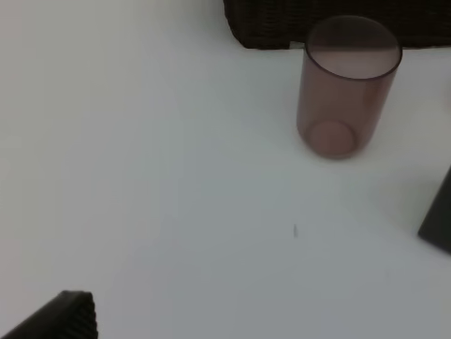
| the cup @ x=353, y=55 left/right from fingers | 2.4 inches right. |
| the cup @ x=353, y=55 depth along approach from the fingertips | 11.9 inches. |
